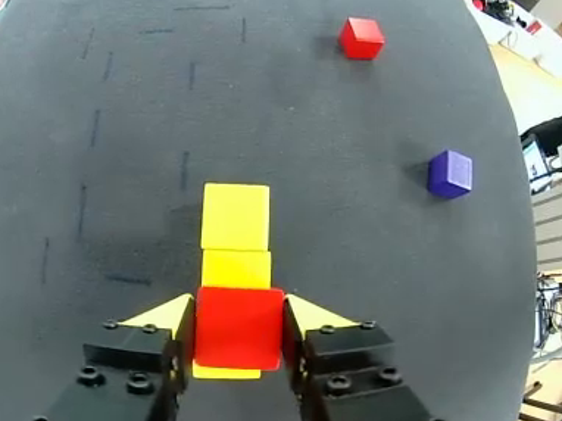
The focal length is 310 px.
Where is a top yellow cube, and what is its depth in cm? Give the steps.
Position in the image: (234, 220)
Edge pixels: (203, 216), (268, 218)
Span in pixels = √((268 − 203)² + (218 − 216)²) = 65 px
Actual span ≈ 3.0 cm
Depth = focal length × actual span ÷ span in pixels = 310 × 3.0 ÷ 65 = 14.3 cm
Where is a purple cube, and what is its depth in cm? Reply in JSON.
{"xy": [450, 168], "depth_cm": 21.2}
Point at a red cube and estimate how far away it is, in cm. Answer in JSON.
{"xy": [362, 39], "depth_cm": 24.7}
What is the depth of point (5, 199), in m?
0.23
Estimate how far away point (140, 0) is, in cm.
29.5
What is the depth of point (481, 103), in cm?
26.8
